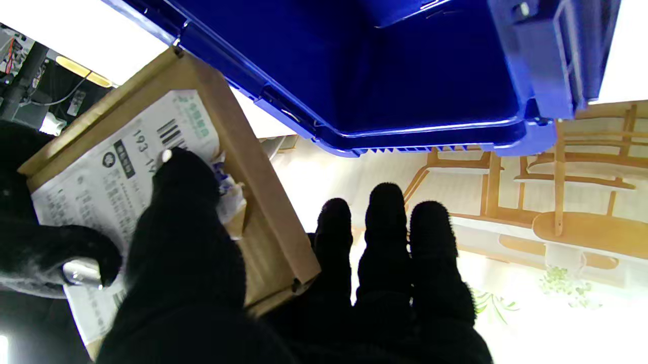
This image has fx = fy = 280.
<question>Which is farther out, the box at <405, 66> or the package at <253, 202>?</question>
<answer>box</answer>
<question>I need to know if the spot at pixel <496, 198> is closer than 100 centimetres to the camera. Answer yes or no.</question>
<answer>Yes</answer>
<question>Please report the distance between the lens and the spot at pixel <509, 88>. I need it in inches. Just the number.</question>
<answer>7.5</answer>
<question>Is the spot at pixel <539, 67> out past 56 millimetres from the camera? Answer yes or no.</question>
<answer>Yes</answer>
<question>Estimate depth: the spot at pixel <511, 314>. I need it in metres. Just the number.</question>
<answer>0.417</answer>
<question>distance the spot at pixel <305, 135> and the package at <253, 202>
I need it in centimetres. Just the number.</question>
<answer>18.5</answer>
